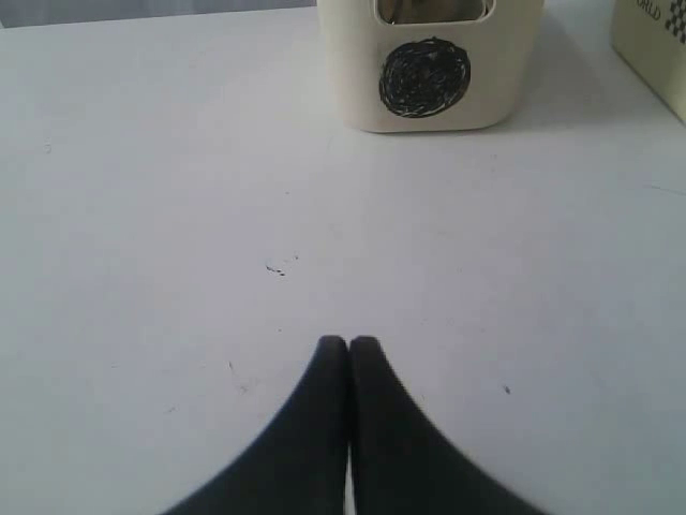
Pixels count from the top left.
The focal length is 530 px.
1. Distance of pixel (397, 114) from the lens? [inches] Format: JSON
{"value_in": 15.2}
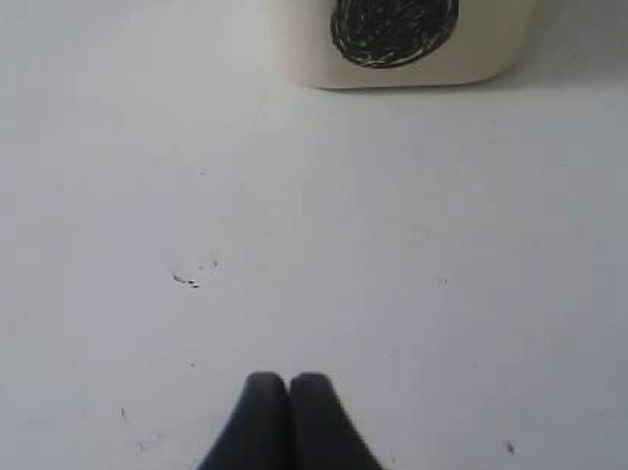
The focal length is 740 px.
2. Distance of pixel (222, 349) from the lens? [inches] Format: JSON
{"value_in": 10.8}
